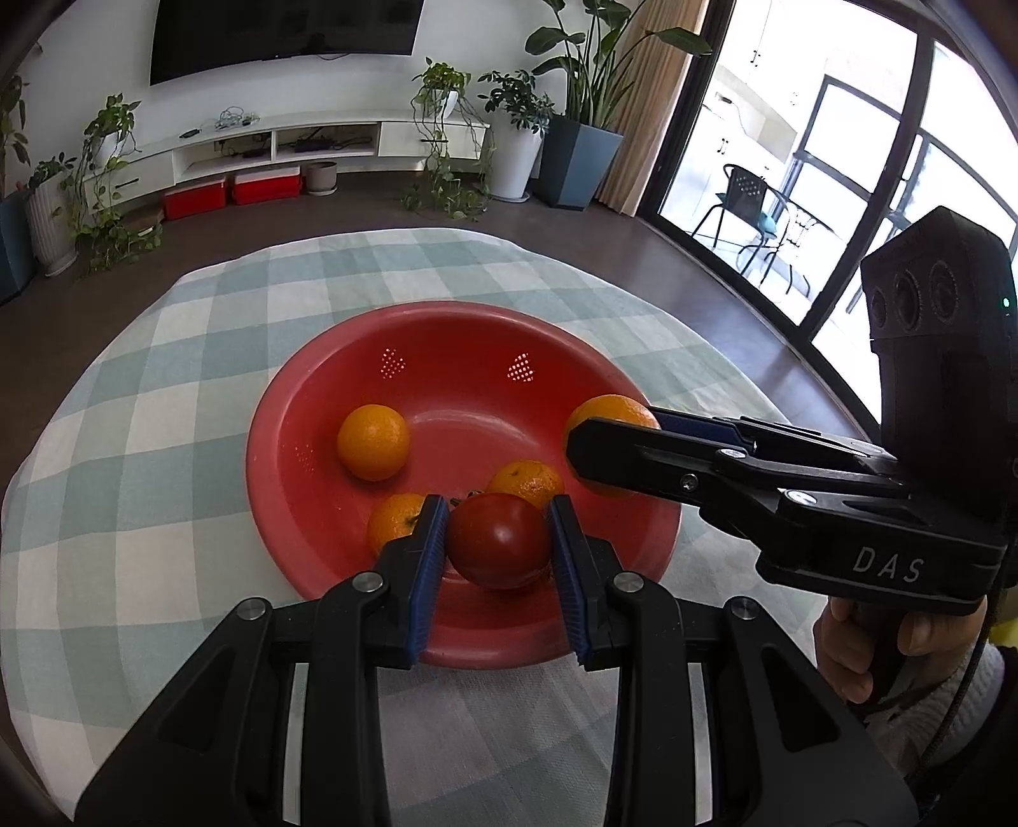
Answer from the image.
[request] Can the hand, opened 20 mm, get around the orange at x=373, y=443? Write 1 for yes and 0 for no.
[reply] 0
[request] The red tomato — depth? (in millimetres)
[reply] 103 mm
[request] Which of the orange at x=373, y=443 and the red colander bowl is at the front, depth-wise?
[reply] The orange
